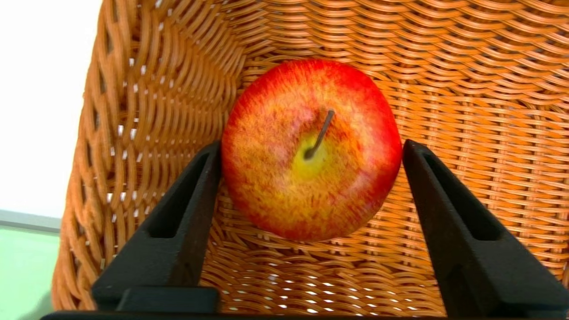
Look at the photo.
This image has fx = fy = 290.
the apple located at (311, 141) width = 7 centimetres
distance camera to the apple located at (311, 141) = 11 centimetres
